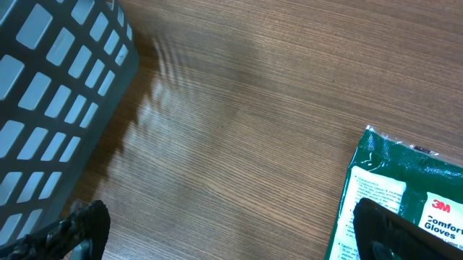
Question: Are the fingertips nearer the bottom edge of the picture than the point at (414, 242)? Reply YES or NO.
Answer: NO.

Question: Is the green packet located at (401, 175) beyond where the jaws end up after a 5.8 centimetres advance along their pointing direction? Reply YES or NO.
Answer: YES.

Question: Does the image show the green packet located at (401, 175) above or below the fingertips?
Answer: Above.

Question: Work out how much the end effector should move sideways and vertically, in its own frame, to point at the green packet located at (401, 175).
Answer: 17.0 centimetres right / 7.2 centimetres down.

